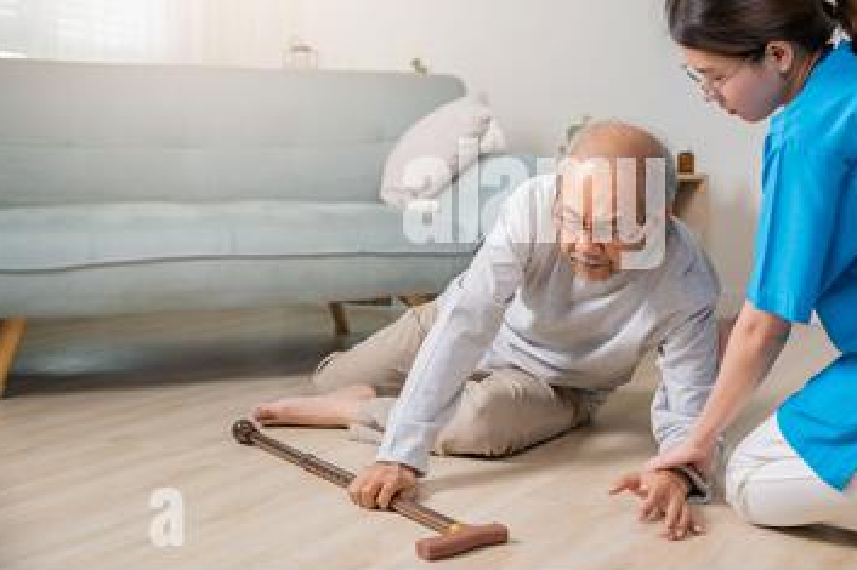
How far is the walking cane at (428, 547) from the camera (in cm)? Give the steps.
Edge pixels: (230, 428), (506, 543)
Physical span: about 39.2 cm
Span in pixels = sqrt((506 - 230)^2 + (543 - 428)^2) = 299 px
Focal length: about 1130 px
Depth = focal length * physical span / span in pixels = 1130 * 39.2 / 299 = 148.1 cm
